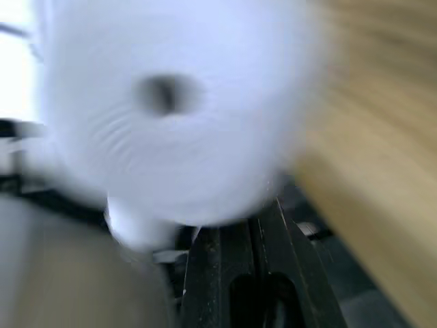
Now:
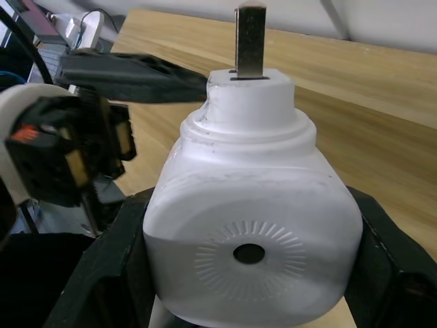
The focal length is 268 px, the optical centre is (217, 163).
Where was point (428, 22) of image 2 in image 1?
out of view
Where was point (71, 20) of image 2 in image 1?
out of view
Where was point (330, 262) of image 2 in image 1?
moved
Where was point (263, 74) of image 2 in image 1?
out of view
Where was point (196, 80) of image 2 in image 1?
out of view
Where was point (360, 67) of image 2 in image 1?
out of view
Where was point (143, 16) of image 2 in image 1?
out of view
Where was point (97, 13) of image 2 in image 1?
out of view
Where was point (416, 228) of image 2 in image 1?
out of view
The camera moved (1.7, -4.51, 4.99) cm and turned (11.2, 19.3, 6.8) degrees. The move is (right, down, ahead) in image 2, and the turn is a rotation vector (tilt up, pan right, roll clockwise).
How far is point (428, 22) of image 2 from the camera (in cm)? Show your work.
Match in image 1: out of view, so can't triangulate
Depth ≈ 19.8 cm
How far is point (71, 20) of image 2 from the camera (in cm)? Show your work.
Match in image 1: out of view, so can't triangulate
Depth ≈ 78.3 cm
